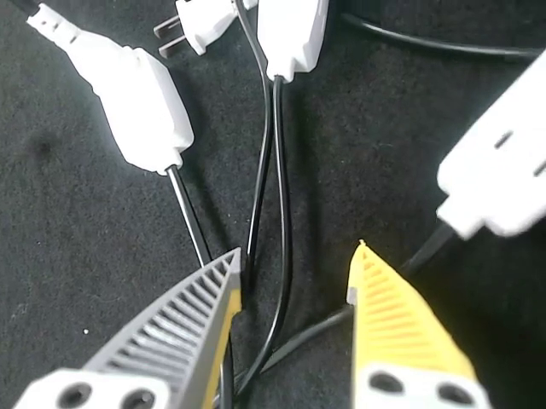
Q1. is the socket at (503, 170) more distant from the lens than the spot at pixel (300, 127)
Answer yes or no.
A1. no

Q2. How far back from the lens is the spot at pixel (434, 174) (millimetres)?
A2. 133 mm

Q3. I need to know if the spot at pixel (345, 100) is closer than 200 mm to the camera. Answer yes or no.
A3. yes

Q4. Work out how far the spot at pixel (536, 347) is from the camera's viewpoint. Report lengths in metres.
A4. 0.115 m

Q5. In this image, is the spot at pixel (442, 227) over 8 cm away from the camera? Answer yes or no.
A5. yes

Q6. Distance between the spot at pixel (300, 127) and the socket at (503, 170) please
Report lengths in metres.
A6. 0.075 m

